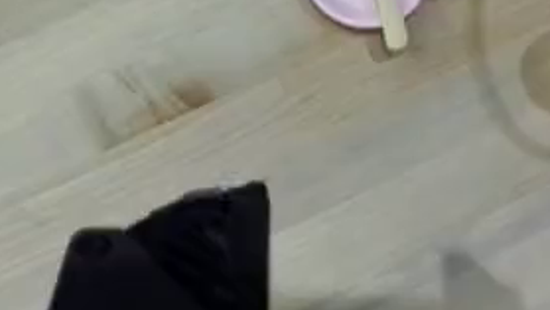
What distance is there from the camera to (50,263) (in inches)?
16.52

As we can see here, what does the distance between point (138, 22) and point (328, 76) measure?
4.95 inches

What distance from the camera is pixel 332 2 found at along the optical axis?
1.506ft

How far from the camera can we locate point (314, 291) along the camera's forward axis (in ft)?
1.381

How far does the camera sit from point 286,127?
44.5 cm

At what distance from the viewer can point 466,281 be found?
42.5cm

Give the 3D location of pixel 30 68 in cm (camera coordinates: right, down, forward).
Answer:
(-15.3, -5.4, 44.9)

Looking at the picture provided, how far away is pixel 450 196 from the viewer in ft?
1.434

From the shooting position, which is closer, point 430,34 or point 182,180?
point 182,180

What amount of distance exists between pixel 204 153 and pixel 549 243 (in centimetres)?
21.5

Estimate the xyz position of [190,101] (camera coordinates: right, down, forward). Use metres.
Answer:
(-0.053, -0.033, 0.447)

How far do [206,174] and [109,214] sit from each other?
6.2 cm

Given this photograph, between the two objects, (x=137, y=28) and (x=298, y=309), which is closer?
(x=298, y=309)

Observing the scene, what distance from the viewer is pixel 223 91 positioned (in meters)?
0.449

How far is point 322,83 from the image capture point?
17.82 inches

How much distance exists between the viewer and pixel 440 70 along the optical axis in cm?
45.7

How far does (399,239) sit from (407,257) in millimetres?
11

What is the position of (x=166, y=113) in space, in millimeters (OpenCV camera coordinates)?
(-67, -26, 445)

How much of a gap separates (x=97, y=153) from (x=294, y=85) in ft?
0.422

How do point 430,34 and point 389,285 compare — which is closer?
point 389,285

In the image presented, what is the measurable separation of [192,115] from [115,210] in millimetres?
74
